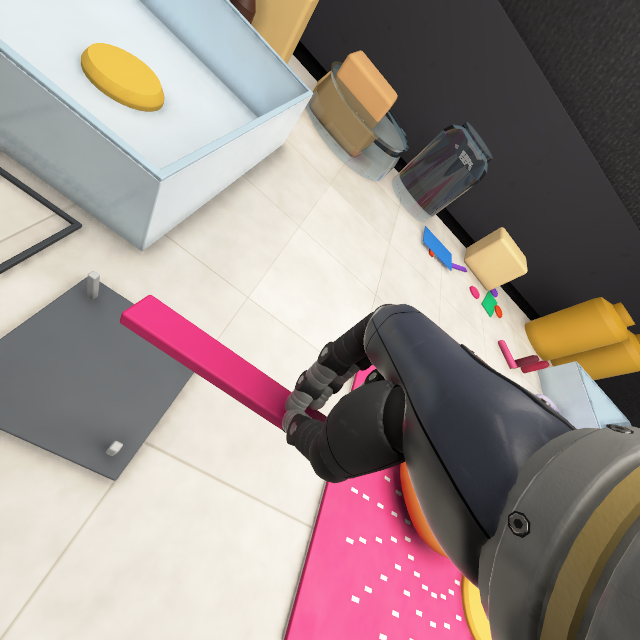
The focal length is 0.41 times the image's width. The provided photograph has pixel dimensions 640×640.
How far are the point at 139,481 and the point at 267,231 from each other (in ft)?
1.78

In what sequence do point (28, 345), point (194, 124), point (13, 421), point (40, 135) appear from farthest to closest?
point (194, 124) > point (40, 135) > point (28, 345) > point (13, 421)

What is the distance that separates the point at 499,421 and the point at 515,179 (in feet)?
6.10

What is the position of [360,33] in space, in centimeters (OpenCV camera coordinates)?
(18.0, -127.2, 126.6)

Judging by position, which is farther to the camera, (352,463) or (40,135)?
(40,135)

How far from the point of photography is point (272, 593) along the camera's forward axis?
40.0cm

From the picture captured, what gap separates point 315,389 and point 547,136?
178.9 centimetres

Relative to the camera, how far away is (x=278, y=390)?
0.20m

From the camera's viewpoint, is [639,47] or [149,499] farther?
[639,47]

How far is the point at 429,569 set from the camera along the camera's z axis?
22.07 inches

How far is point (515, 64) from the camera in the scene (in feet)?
3.91

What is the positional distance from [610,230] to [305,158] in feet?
5.49

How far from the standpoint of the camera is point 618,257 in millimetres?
1576

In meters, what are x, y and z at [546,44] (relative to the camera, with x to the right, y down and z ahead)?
(0.937, -1.140, 1.179)

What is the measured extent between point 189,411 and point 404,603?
50.3cm

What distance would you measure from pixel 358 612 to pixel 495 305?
55.47 inches

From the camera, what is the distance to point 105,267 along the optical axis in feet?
1.45

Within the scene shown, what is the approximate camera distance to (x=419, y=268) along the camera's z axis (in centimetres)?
112.1

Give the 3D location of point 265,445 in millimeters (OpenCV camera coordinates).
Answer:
(-91, 211, 478)

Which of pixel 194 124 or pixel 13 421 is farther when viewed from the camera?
pixel 194 124

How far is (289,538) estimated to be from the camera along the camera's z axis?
0.44 m

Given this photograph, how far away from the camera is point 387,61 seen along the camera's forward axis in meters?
1.30

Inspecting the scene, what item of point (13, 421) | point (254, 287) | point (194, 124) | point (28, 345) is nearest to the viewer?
point (13, 421)
